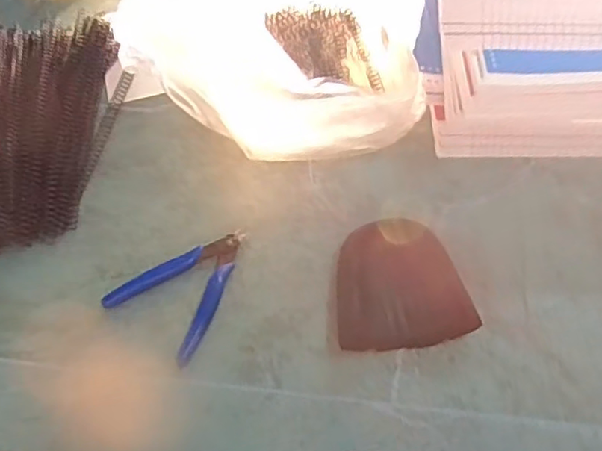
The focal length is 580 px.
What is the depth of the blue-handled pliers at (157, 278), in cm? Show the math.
Edge pixels: (102, 306), (242, 236)
Real size across the line of sight ≈ 12.4 cm
Size in the image = √((242 - 102)² + (306 - 236)²) = 157 px
Depth = focal length × real size / size in the image = 580 × 12.4 / 157 = 45.8 cm
